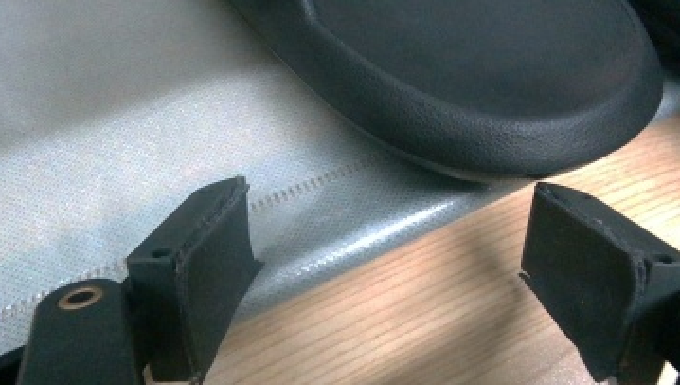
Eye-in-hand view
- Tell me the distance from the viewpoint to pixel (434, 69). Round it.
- Approximately 4 inches
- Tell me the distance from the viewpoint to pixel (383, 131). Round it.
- Approximately 4 inches
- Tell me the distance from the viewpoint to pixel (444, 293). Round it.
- Approximately 4 inches
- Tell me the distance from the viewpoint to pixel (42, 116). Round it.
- Approximately 5 inches
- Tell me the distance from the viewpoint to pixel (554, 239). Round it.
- Approximately 3 inches
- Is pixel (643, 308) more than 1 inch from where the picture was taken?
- Yes
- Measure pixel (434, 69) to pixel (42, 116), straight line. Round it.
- Approximately 5 inches
